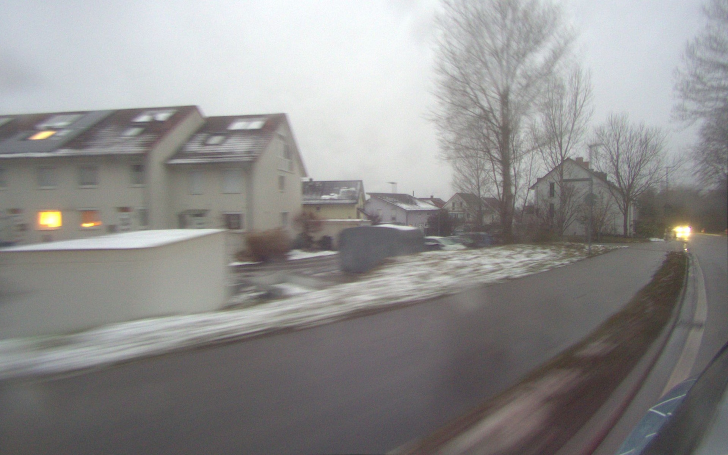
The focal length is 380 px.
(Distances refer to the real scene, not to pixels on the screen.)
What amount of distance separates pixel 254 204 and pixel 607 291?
70.0 feet

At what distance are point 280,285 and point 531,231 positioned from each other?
15.9m

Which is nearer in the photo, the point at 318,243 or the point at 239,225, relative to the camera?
the point at 239,225

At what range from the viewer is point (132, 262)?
7269 millimetres

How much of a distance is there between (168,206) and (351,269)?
1420 centimetres

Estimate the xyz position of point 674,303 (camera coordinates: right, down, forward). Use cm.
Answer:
(581, 143, 693)

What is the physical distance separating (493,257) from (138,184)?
72.8 feet

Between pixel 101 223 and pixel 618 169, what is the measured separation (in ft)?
159

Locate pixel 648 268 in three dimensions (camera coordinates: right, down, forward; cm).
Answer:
(944, 143, 1227)

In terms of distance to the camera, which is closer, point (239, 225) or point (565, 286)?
point (565, 286)

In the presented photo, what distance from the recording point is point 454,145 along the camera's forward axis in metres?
23.2

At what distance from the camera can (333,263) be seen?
2252 centimetres

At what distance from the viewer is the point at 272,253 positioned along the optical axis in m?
23.9

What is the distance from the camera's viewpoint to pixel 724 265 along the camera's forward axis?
14.3 meters

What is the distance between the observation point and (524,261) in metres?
14.0

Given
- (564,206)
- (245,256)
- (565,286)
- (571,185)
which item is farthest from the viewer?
(571,185)

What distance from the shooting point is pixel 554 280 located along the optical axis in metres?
9.10

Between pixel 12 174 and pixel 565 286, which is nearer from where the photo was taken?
pixel 565 286

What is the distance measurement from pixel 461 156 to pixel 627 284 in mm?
15970

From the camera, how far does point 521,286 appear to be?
828cm

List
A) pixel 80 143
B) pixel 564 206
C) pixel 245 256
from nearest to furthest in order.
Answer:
pixel 245 256
pixel 80 143
pixel 564 206

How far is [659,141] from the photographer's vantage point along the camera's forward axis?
122 ft

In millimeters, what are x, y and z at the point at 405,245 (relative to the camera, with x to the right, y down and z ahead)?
(2150, 995, 17514)
